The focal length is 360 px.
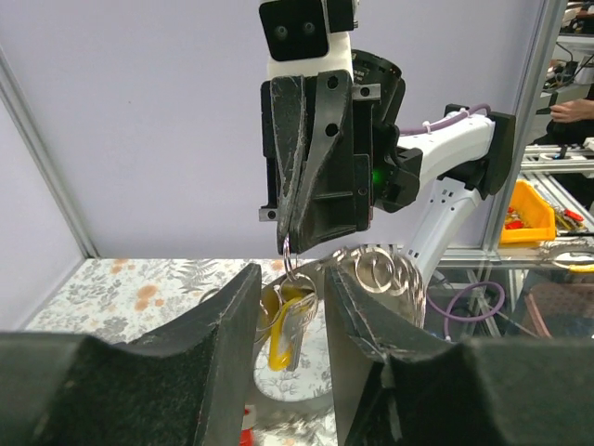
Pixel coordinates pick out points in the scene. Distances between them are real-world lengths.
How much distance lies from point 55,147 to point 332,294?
933 millimetres

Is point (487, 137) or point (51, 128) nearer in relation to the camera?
point (487, 137)

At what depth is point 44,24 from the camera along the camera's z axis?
68.4 centimetres

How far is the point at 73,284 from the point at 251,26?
0.713 m

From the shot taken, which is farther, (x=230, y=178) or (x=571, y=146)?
(x=571, y=146)

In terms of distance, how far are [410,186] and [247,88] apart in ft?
1.579

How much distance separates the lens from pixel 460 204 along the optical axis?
0.519 m

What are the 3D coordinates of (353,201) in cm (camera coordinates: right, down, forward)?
(3.4, -1.7, 23.1)

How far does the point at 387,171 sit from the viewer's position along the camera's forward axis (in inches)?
13.21

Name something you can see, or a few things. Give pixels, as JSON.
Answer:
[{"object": "red scrap", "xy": [245, 437]}]

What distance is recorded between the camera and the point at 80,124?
0.791m

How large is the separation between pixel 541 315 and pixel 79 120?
104.3 centimetres

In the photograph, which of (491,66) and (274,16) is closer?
(274,16)

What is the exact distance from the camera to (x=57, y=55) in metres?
0.714

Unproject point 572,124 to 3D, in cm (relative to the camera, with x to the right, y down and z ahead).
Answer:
(91.9, -34.9, 119.9)

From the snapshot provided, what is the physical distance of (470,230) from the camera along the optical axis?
2.735 feet

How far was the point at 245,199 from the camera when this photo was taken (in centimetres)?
85.7

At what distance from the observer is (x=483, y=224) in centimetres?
82.0
